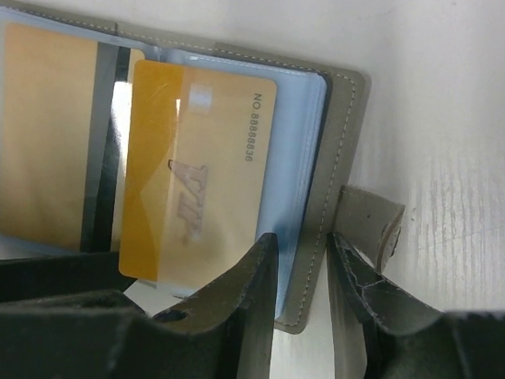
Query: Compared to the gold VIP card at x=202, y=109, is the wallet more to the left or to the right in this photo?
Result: Right.
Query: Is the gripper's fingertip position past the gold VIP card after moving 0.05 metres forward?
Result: Yes.
